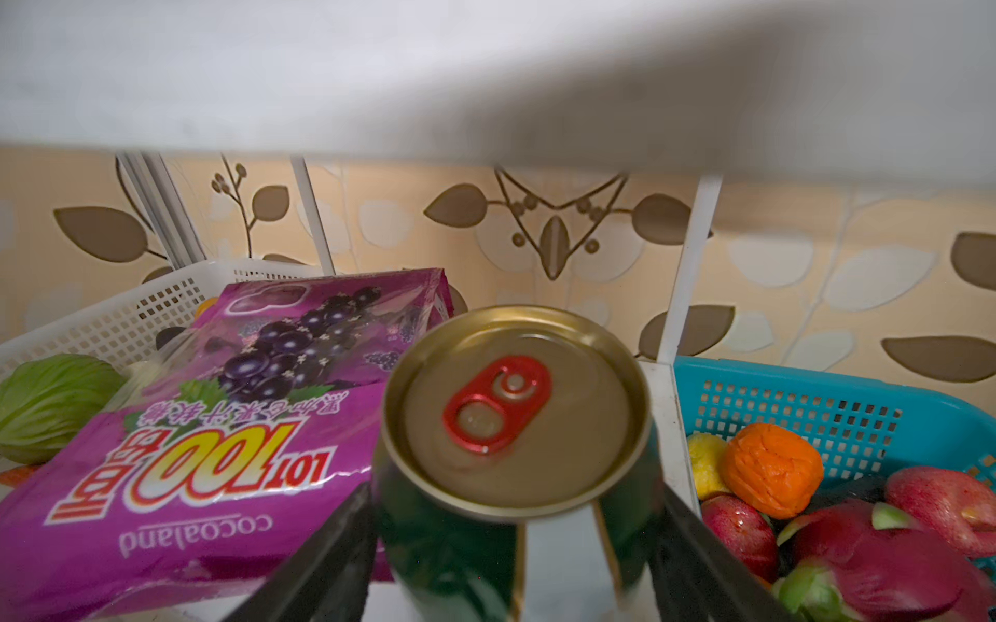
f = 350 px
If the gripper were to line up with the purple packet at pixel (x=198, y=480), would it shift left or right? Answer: left
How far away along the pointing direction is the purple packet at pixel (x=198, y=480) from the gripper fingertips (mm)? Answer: 13
